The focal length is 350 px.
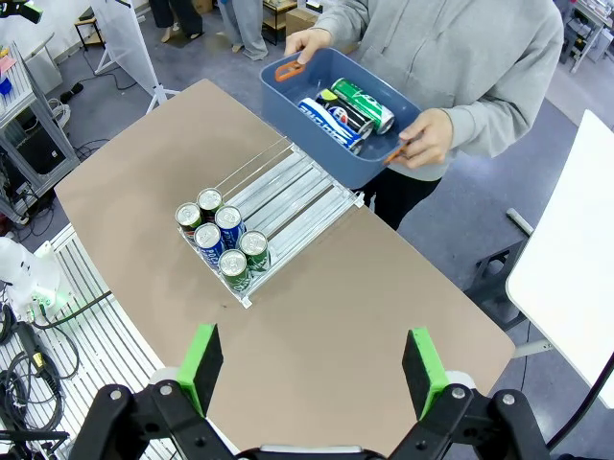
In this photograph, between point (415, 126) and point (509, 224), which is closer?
point (415, 126)

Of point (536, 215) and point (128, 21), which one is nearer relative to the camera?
point (128, 21)

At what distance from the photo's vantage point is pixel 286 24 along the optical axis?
2122 millimetres

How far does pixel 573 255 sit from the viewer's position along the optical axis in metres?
0.823

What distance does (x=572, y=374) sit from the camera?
1504mm

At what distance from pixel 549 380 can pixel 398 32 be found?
1929 millimetres

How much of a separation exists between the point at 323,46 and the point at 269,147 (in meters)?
0.330

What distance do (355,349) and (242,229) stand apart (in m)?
0.342

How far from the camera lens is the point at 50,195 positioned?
5.769ft

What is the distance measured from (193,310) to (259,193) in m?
0.322

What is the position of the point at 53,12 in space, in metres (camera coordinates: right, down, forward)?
(-2.220, -1.985, 1.931)

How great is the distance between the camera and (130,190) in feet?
2.722

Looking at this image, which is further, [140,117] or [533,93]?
[140,117]

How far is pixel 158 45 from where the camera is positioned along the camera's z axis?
7.860 feet

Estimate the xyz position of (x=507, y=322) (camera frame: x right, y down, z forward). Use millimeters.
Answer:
(1080, 451, 1606)

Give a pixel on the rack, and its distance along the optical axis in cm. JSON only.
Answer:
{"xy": [289, 187], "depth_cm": 84.3}

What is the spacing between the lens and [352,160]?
57.9 cm

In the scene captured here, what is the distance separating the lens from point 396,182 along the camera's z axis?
104.0cm
